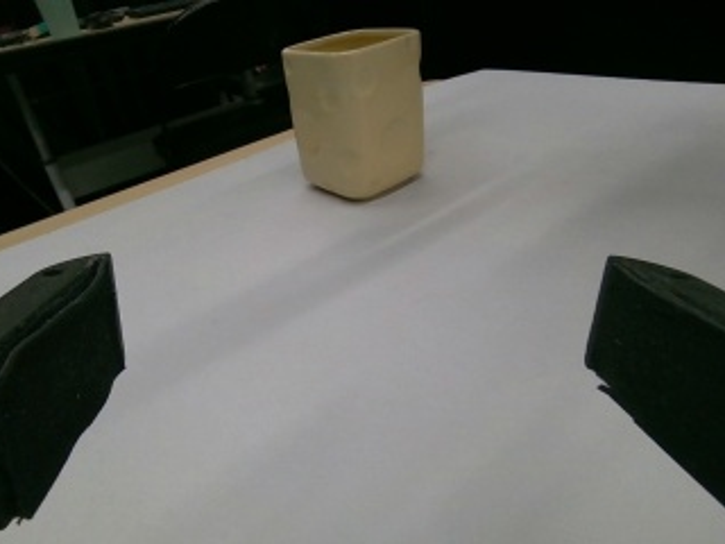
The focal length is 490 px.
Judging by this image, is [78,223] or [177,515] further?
[78,223]

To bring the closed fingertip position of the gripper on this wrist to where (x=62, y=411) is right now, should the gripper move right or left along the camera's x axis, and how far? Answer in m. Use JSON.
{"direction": "left", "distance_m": 0.044}

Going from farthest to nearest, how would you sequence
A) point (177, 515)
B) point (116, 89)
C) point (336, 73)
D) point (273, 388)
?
1. point (116, 89)
2. point (336, 73)
3. point (273, 388)
4. point (177, 515)

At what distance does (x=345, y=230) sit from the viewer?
344 millimetres

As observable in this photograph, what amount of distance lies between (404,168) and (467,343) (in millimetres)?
186

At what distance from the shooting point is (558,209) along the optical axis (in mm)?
342

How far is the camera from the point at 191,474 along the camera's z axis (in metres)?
0.184

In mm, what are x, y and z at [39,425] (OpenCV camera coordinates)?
(-45, 21, 63)

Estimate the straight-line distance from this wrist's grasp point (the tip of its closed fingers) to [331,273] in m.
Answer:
0.186

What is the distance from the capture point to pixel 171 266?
0.323 meters

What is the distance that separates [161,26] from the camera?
1.020 m

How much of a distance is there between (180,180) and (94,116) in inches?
52.25

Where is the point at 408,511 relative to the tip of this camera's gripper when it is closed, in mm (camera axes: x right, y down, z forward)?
(15, 75, 55)

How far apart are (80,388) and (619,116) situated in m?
0.537

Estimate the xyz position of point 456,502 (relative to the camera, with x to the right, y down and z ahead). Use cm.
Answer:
(3.1, 7.8, 17.0)

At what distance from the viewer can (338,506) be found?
171mm

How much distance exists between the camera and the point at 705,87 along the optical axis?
1.802 ft

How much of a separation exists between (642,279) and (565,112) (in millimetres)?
497

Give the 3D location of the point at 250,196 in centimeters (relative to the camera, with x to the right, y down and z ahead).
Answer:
(-9.7, -6.5, 41.3)

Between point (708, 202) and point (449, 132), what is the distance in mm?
237

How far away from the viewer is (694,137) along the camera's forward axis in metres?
0.432

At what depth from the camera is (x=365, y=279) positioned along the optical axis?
28.9cm

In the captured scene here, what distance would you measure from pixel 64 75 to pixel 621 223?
1.630m

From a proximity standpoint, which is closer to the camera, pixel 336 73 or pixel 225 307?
pixel 225 307

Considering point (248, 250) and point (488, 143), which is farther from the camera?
point (488, 143)

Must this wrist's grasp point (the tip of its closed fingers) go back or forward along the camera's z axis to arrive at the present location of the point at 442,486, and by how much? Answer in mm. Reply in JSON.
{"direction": "forward", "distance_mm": 63}

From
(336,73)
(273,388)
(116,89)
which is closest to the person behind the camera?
(273,388)
